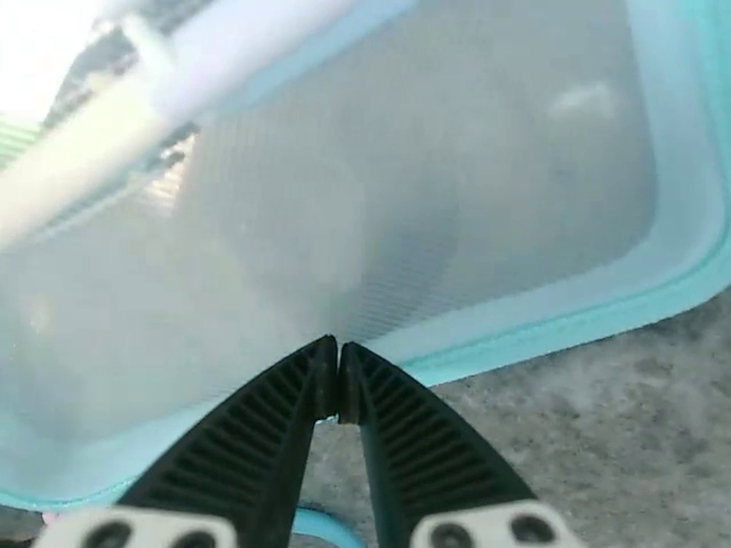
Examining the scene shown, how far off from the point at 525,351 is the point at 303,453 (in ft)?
0.202

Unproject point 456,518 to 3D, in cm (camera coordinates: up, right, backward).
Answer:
(-3.6, 1.2, -7.6)

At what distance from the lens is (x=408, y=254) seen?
0.121 meters

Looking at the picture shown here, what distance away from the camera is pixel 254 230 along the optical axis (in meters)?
0.120

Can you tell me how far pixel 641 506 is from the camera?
0.525 feet

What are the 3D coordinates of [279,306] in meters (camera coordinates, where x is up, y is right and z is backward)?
(-0.008, -0.025, -0.132)

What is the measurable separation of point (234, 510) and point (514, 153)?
84 millimetres

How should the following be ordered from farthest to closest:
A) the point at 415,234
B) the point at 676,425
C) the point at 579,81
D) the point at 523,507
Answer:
1. the point at 676,425
2. the point at 415,234
3. the point at 579,81
4. the point at 523,507

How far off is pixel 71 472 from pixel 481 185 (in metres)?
0.159

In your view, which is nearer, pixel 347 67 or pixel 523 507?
pixel 523 507

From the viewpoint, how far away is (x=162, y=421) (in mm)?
159

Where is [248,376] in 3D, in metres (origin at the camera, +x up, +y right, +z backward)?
(-0.029, -0.036, -0.146)

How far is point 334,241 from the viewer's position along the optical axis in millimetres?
121

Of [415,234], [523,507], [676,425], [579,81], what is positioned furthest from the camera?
[676,425]

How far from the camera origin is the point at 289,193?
0.377 feet

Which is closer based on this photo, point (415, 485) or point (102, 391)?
point (415, 485)

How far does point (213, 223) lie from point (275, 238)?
15 millimetres

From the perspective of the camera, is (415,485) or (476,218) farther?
(476,218)

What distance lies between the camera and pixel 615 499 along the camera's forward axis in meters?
0.159

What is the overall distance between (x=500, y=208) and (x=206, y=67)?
0.067 meters

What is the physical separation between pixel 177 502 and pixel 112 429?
0.101 metres

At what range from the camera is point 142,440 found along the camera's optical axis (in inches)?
6.48

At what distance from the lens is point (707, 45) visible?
9.3cm
